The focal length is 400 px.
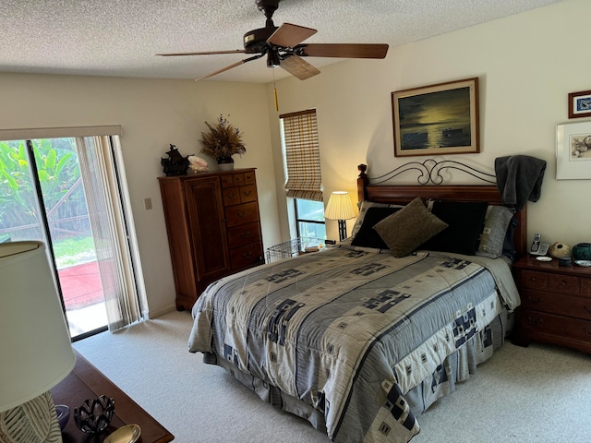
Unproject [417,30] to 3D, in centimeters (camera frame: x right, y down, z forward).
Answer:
(103, -160, 332)

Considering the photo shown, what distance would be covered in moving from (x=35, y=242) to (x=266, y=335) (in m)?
1.63

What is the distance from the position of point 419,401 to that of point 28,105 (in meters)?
3.90

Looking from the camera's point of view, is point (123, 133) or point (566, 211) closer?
point (566, 211)

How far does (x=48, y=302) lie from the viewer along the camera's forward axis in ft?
3.25

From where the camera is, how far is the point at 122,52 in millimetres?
3121

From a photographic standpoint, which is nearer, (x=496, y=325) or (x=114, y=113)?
(x=496, y=325)

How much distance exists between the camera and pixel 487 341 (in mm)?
2844

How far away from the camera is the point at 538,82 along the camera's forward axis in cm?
307

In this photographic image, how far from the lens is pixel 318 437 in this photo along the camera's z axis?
2.33m

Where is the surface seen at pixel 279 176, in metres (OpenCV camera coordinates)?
(-0.22, -0.61, 5.42)

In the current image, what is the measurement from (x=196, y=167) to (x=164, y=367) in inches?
84.0

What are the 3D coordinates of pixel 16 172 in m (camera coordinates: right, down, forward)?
(-2.49, -0.44, 3.53)

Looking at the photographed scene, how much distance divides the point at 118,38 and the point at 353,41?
6.09 ft

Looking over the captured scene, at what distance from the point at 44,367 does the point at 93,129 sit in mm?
3440

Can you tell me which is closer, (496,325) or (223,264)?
(496,325)

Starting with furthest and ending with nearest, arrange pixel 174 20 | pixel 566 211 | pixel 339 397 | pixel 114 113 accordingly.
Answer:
1. pixel 114 113
2. pixel 566 211
3. pixel 174 20
4. pixel 339 397

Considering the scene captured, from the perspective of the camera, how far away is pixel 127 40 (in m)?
2.83

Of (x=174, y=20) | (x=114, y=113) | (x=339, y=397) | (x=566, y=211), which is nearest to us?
(x=339, y=397)

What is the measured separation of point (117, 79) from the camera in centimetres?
402

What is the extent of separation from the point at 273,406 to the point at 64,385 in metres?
1.35

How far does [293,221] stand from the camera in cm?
546

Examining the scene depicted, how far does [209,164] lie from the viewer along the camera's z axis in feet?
15.8
